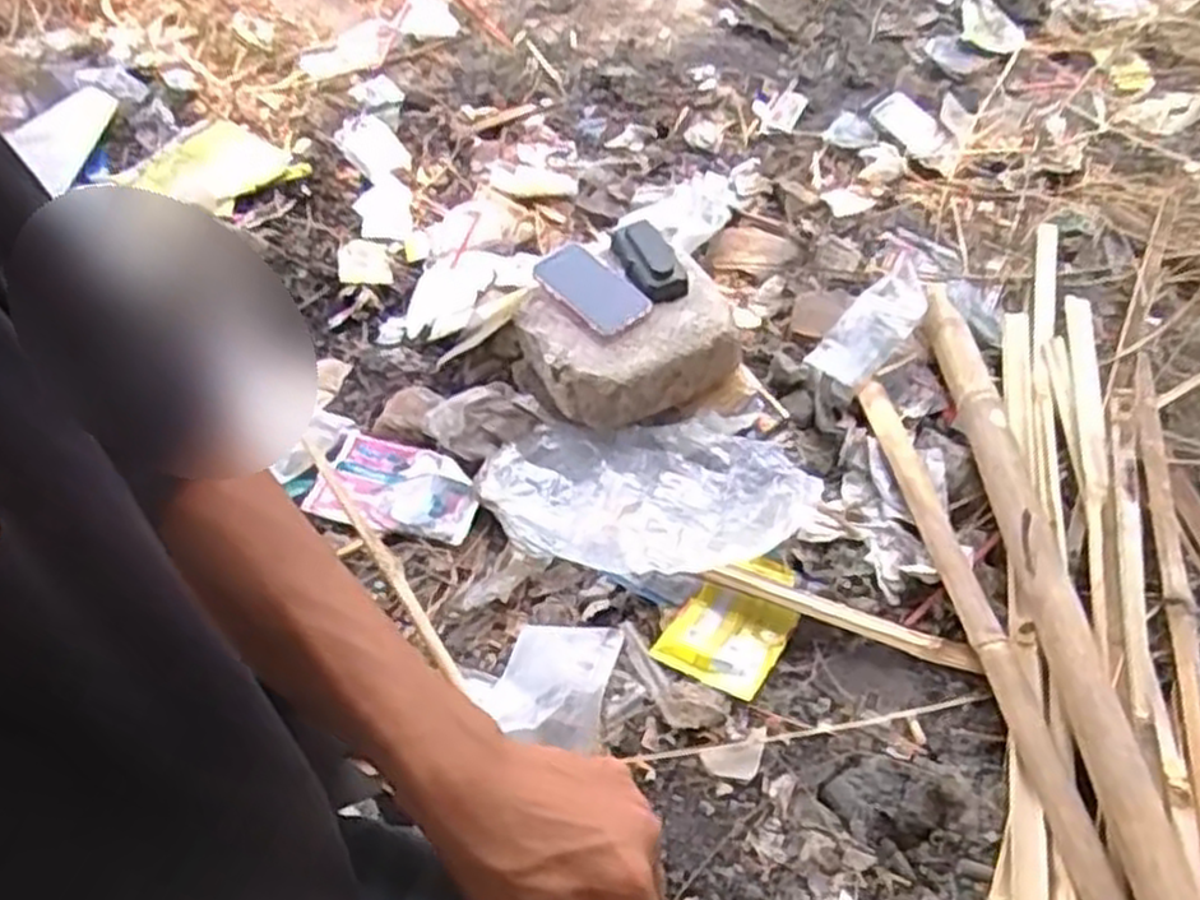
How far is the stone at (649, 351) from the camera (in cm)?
103.4
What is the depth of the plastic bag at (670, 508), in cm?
97.0
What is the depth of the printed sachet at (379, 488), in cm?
99.5
